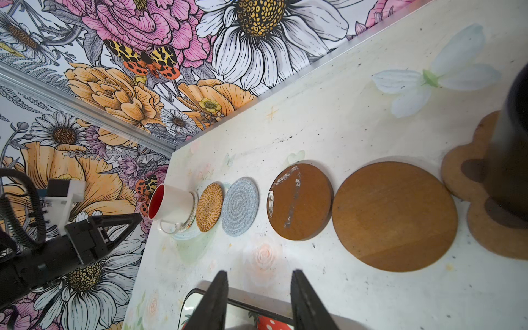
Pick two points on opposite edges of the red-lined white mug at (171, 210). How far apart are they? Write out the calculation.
Real size ≈ 11.5 cm
Edge pixels: (150, 203), (191, 217)
Size in pixels = sqrt((191 - 150)^2 + (217 - 203)^2) = 43 px
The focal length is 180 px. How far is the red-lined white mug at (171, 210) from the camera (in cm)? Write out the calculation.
Depth = focal length * real size / size in pixels = 180 * 11.5 / 43 = 48.1 cm
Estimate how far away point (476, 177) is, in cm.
16.4
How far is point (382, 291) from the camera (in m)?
0.187
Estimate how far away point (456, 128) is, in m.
0.190
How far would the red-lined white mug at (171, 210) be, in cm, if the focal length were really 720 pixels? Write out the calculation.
Depth = focal length * real size / size in pixels = 720 * 11.5 / 43 = 192.6 cm
